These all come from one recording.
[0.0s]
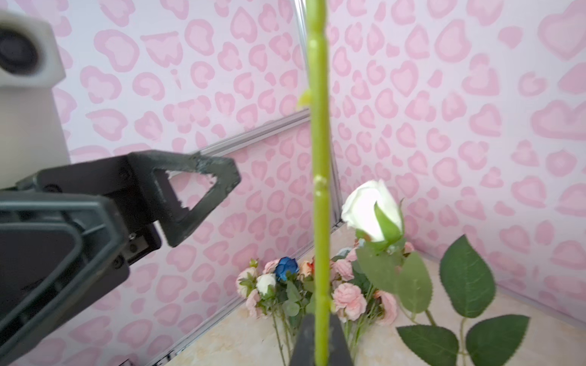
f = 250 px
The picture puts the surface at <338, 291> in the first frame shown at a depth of 0.542 m.
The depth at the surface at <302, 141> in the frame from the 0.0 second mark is 0.845 m.
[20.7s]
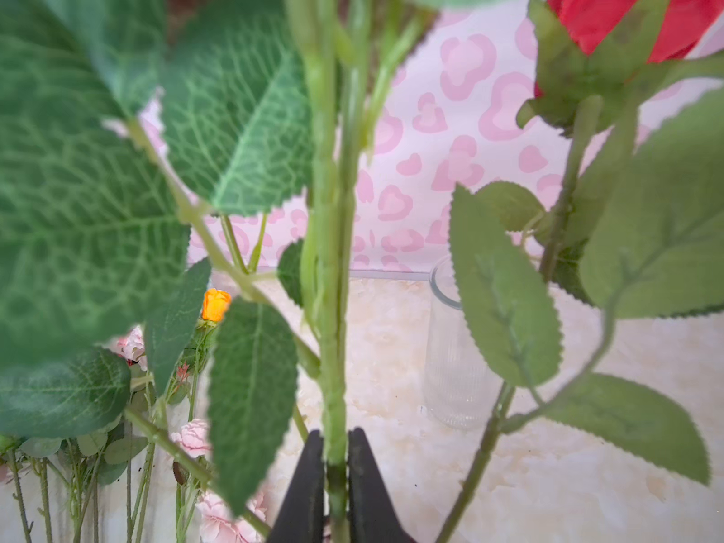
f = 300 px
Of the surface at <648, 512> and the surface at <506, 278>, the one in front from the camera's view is the surface at <506, 278>.
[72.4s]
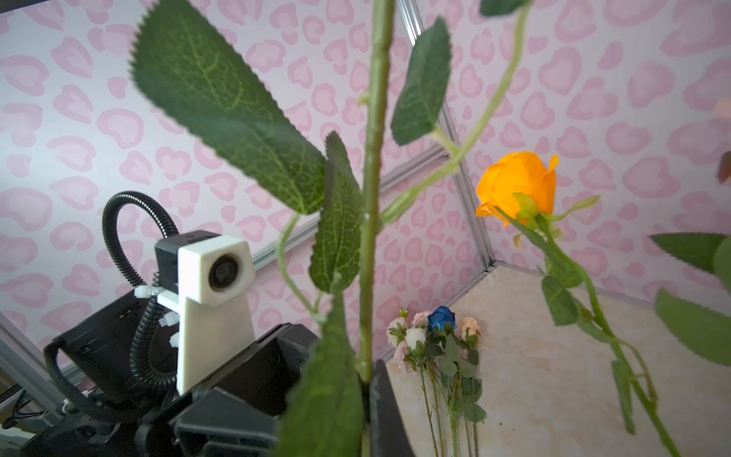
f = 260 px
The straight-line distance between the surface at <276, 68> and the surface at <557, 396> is 0.833 m.
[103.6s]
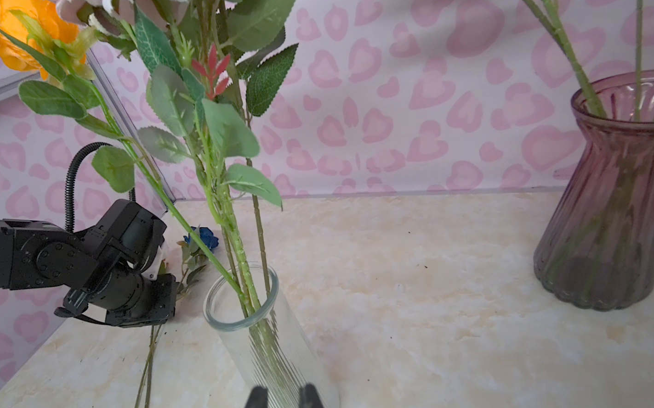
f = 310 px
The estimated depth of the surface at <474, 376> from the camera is 0.353 m.
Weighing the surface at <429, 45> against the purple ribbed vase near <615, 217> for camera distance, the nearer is the purple ribbed vase near <615, 217>.
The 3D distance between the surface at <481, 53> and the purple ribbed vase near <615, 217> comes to 0.282 m.
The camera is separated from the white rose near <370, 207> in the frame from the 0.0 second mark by 0.217 m.
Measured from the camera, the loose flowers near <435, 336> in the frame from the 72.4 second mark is 0.625 m away.
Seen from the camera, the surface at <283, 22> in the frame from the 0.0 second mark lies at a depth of 0.721 m.
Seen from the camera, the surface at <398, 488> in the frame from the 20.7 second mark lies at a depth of 0.339 m.
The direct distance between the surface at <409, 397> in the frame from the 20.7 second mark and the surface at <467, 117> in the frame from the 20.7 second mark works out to 0.345 m.
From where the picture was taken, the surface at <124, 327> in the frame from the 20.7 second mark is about 0.058 m away.
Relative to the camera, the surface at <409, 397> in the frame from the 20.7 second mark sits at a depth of 0.406 m.
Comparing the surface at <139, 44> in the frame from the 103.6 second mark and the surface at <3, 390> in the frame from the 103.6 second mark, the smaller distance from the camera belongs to the surface at <139, 44> in the frame from the 103.6 second mark.
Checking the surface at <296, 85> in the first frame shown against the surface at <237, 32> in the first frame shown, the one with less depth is the surface at <237, 32> in the first frame shown.
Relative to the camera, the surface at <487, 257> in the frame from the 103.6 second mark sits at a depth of 0.477 m.
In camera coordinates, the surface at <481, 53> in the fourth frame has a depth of 0.509 m.
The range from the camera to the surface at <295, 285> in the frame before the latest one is 0.662 m.
